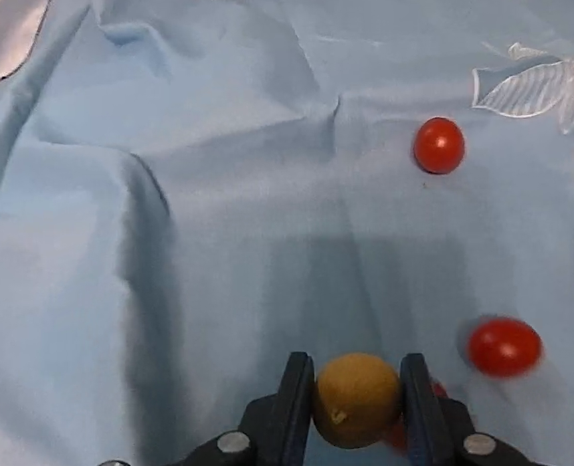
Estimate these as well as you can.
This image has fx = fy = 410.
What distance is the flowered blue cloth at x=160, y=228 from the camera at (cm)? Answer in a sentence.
The depth of the flowered blue cloth at x=160, y=228 is 19.3 centimetres.
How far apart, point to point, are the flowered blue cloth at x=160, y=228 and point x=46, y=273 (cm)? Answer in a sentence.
Going straight from the flowered blue cloth at x=160, y=228 to point x=46, y=273 covers 6.5 centimetres.
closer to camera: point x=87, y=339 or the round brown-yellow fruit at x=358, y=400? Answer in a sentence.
In the depth comparison of point x=87, y=339 and the round brown-yellow fruit at x=358, y=400, the closer one is the round brown-yellow fruit at x=358, y=400.
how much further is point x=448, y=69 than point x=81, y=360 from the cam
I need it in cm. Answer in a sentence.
Relative to point x=81, y=360, point x=448, y=69 is further back by 8.4 centimetres.
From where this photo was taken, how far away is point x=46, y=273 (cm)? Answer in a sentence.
Seen from the camera, point x=46, y=273 lies at a depth of 18.0 centimetres.
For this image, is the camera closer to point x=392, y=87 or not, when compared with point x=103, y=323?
no
